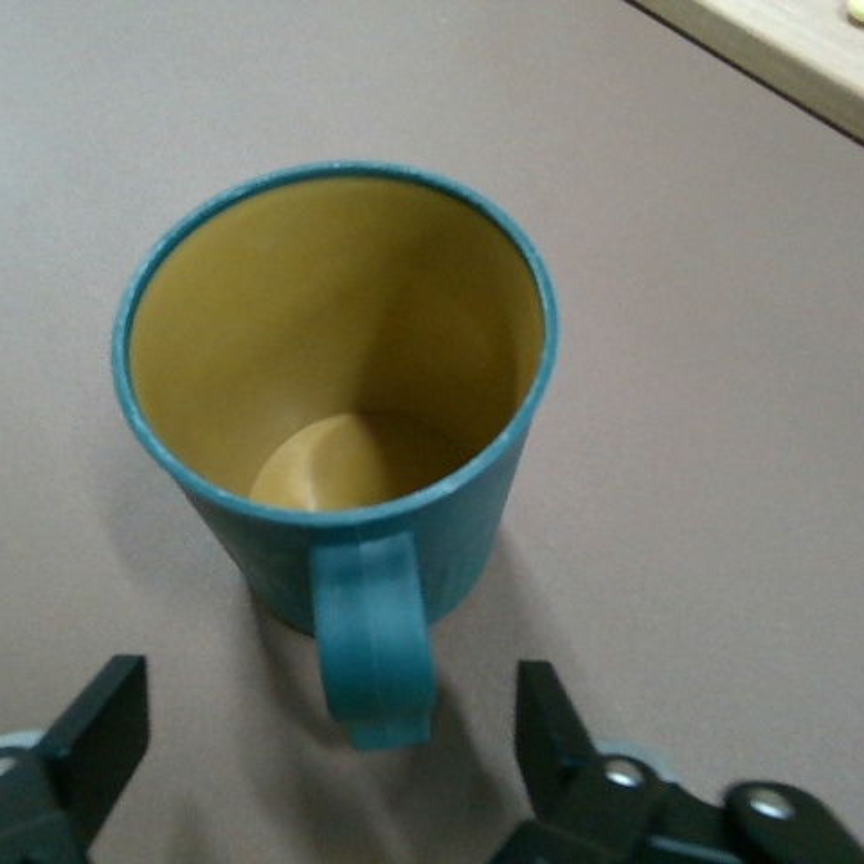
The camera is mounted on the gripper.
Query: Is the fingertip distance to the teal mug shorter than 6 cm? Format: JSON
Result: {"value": false}
